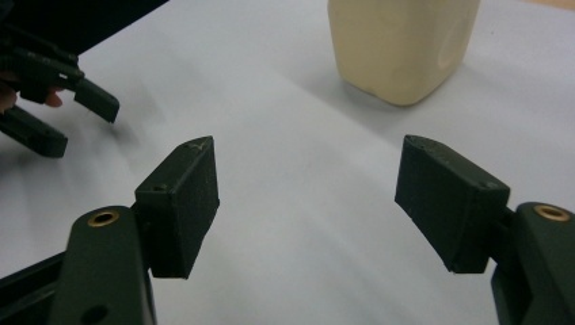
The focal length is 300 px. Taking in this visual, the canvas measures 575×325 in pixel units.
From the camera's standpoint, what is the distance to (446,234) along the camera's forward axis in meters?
0.081

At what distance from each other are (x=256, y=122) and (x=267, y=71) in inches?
2.75

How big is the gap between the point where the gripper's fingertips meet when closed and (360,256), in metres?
0.087

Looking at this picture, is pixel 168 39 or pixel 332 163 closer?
pixel 332 163

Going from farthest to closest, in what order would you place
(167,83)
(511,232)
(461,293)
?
(167,83)
(461,293)
(511,232)

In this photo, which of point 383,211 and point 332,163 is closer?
point 383,211

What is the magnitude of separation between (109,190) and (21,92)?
0.117 metres

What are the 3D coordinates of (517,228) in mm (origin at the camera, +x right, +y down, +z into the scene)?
(53, 15, 68)

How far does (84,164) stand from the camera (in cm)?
28.6

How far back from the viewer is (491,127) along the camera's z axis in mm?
203

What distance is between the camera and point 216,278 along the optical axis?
188 millimetres

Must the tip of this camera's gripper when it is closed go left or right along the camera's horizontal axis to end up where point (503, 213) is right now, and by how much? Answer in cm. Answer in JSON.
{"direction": "right", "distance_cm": 4.5}

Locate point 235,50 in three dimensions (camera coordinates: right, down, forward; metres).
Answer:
(-0.059, -0.127, 0.335)

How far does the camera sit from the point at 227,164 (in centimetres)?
24.0

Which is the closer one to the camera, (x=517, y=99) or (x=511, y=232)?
(x=511, y=232)

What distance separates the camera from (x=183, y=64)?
1.132 feet

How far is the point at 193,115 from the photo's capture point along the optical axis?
28.7cm

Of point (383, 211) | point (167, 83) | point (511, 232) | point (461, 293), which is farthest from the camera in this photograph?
point (167, 83)

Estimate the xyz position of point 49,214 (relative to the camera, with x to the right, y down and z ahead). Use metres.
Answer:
(-0.210, 0.046, 0.258)

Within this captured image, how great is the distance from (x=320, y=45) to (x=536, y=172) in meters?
0.213

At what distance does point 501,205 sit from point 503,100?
0.606 ft

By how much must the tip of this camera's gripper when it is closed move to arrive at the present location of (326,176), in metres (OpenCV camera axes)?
(0.019, 0.004, 0.099)

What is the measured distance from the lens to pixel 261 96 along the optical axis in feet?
0.913

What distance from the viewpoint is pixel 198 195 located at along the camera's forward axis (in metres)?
0.086

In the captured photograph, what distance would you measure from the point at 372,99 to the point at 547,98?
0.389 ft

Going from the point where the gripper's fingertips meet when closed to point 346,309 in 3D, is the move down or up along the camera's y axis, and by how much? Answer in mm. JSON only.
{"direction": "down", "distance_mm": 74}

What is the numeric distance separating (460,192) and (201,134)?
23.0 cm
